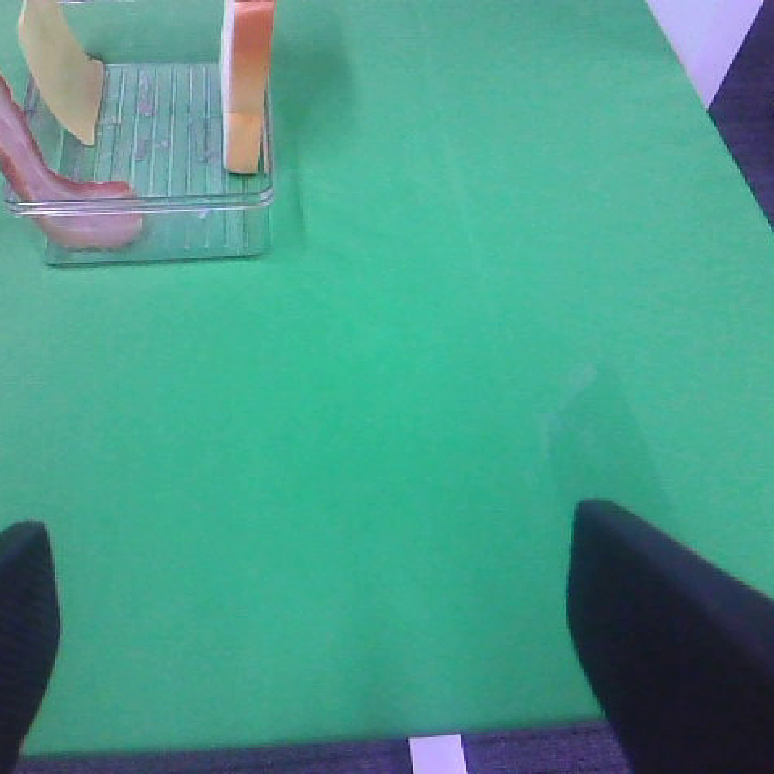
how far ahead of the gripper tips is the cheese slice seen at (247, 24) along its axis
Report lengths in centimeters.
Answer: 31.7 cm.
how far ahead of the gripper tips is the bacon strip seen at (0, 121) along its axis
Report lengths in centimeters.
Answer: 30.8 cm.
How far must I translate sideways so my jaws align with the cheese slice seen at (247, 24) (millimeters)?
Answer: Left 18 mm.
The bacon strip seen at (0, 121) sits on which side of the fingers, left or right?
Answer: Left.
